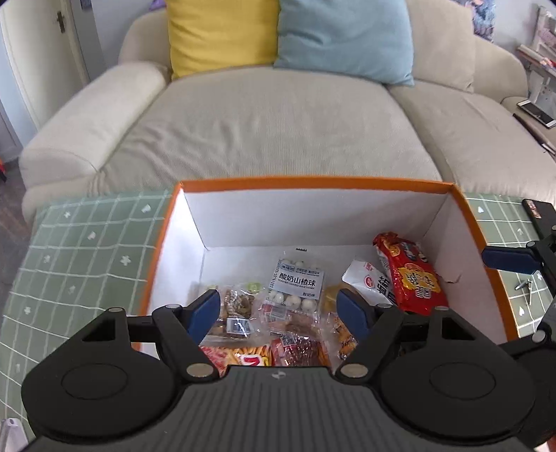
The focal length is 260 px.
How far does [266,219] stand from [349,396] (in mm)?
237

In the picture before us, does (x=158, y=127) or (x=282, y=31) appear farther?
(x=282, y=31)

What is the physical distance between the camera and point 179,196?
234mm

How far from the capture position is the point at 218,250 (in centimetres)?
31.8

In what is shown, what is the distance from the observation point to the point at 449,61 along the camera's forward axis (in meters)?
0.66

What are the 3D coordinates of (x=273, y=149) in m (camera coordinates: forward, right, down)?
(0.449, -0.008, -0.134)

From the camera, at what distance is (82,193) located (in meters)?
0.43

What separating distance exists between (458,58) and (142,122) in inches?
42.09

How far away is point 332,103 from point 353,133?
12.2 cm

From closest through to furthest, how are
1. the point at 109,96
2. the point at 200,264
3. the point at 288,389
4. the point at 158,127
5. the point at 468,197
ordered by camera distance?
the point at 288,389
the point at 200,264
the point at 468,197
the point at 158,127
the point at 109,96

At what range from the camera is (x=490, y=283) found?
0.18 meters

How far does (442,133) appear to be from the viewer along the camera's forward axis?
1.653ft

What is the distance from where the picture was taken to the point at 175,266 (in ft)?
0.73

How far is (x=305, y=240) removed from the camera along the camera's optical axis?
31.0cm

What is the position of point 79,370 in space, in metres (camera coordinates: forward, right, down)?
(0.047, -0.054, 0.038)

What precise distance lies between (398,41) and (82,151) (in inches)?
36.10

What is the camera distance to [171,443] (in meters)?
0.03

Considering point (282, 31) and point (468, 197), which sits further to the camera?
point (282, 31)

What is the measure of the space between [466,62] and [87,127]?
1.25 meters

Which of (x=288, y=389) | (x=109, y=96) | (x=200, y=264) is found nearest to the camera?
(x=288, y=389)

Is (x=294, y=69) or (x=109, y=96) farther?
(x=294, y=69)

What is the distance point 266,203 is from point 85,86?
8.995 feet

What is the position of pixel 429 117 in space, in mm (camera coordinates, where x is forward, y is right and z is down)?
(544, 382, -277)
